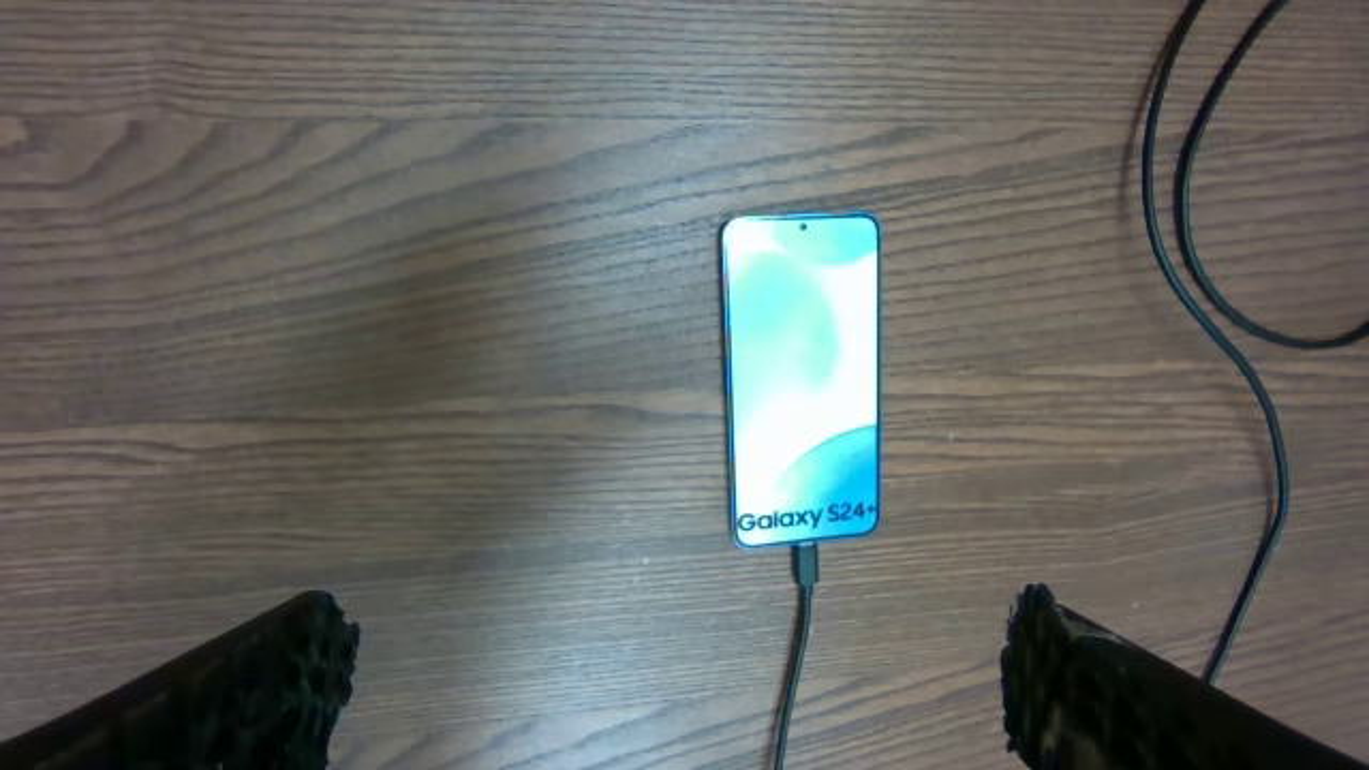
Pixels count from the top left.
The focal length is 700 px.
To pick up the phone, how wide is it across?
about 7.5 cm
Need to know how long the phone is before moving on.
about 15.6 cm
